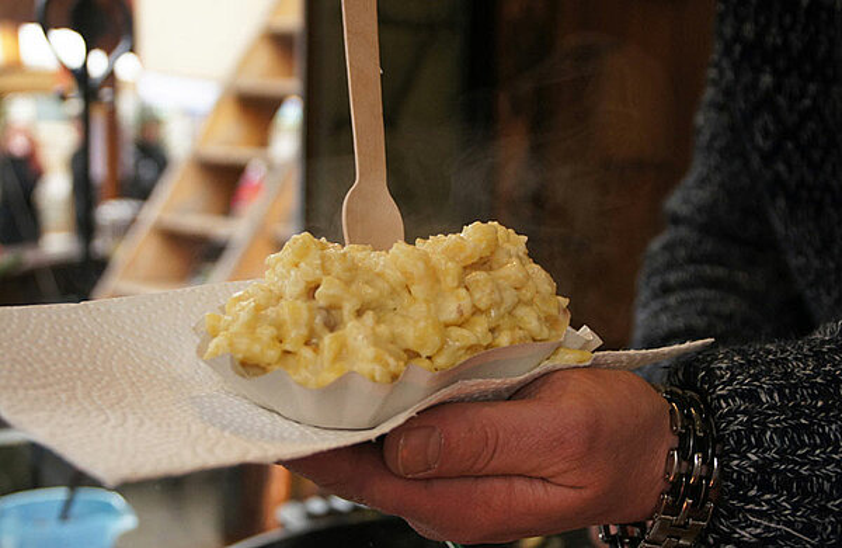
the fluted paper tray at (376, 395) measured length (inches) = 5.6
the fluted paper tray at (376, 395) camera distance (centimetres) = 44.0
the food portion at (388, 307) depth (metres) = 0.473
